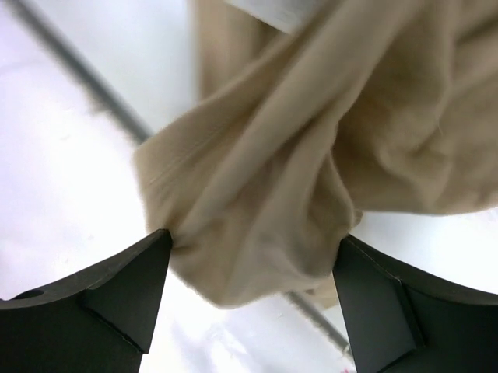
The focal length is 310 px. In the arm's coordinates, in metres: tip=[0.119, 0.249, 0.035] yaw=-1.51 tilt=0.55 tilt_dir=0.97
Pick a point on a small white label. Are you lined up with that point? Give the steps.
Small white label: pixel (284, 15)
Going straight down, the gripper lands at: (249, 234)
Error right in the image ≈ 0.002 m
Error up in the image ≈ 0.093 m
Image right, in the arm's axes = (cos(yaw), sin(yaw)) = (cos(-1.51), sin(-1.51)) = (0.061, -0.998)
Image up, in the arm's axes = (-sin(yaw), cos(yaw)) = (0.998, 0.061)
Move = error right × image right + error up × image up = 0.002 × (0.061, -0.998) + 0.093 × (0.998, 0.061) = (0.093, 0.004) m
New position = tip + move = (0.119, 0.249) + (0.093, 0.004) = (0.212, 0.253) m
Length of the move = √(0.093² + 0.004²) = 0.093 m
Lined up (within 0.02 m)? 0.093 ≥ 0.02, so no
